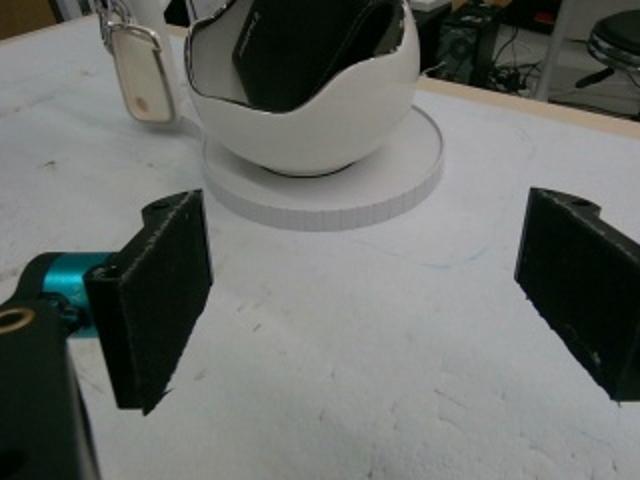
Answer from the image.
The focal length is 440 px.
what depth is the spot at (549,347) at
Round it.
From the viewpoint of this photo, the spot at (549,347) is 0.19m away.
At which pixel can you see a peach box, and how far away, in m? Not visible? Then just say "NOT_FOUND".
NOT_FOUND
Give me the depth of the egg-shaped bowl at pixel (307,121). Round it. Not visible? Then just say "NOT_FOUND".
The depth of the egg-shaped bowl at pixel (307,121) is 0.21m.
